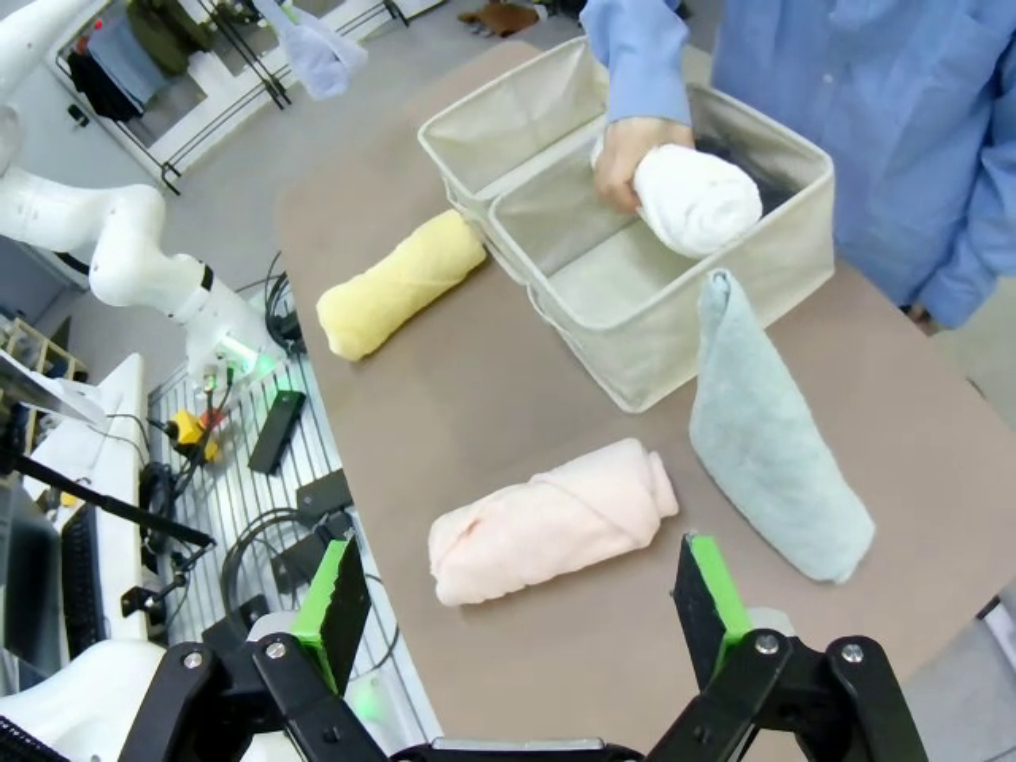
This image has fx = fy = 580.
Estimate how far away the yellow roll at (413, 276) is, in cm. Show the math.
Physical span ~ 21.5 cm
Opposite edges: (327, 337), (473, 235)
Span in the image = sqrt((473 - 327)**2 + (337 - 235)**2) = 178 px
Depth = focal length * physical span / span in the image = 580 * 21.5 / 178 = 70.1 cm
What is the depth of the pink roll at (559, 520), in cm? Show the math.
Physical span ~ 21.2 cm
Opposite edges: (430, 569), (667, 480)
Span in the image = sqrt((667 - 430)**2 + (569 - 480)**2) = 253 px
Depth = focal length * physical span / span in the image = 580 * 21.2 / 253 = 48.6 cm
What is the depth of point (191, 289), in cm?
87.3
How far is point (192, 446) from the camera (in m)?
0.930
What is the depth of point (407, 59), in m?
3.216
